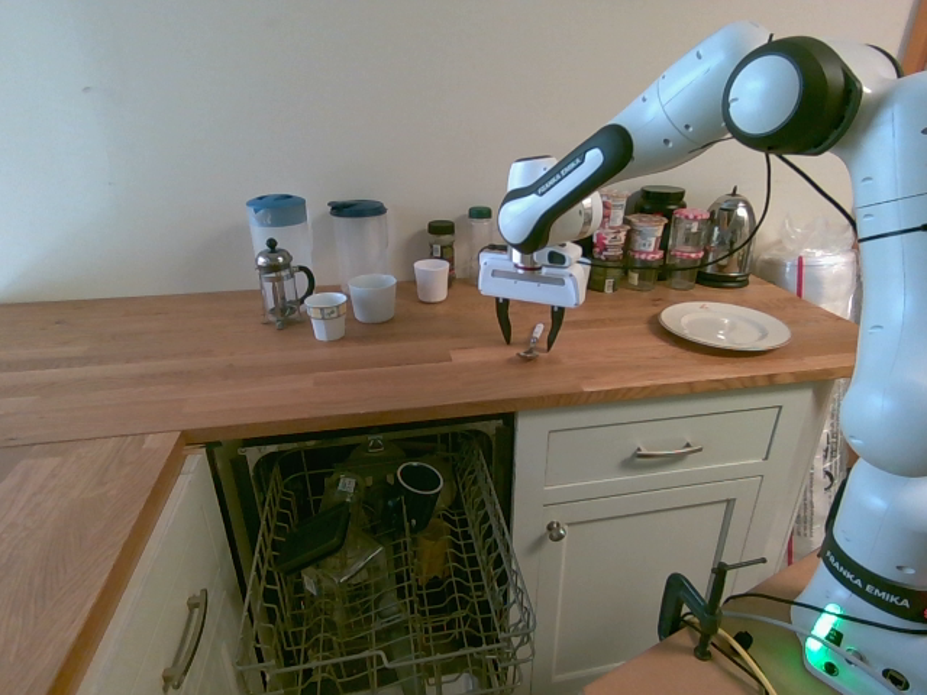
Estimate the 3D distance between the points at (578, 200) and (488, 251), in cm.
30.6
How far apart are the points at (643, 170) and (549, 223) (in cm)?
14.9
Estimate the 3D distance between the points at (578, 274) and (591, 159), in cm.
27.8
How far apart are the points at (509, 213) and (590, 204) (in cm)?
13.5
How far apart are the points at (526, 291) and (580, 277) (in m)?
0.10
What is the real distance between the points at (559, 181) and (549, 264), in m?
0.22
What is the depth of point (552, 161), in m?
0.95
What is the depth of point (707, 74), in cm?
64.4
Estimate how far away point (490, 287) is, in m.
1.09
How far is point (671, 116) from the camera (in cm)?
68.9
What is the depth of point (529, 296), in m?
1.06
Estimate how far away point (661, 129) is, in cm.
70.8
